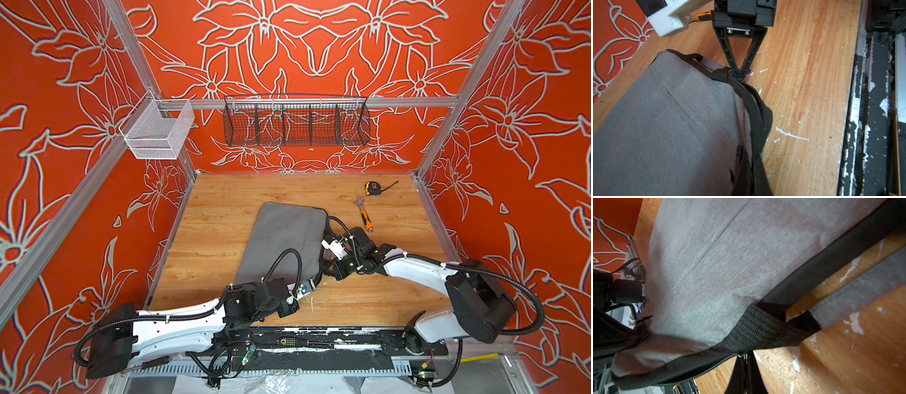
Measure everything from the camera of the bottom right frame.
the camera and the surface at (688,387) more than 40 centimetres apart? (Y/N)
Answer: N
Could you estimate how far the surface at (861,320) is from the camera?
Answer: about 9.1 centimetres
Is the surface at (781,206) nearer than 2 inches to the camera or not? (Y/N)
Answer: N
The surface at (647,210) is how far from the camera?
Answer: about 36.6 centimetres
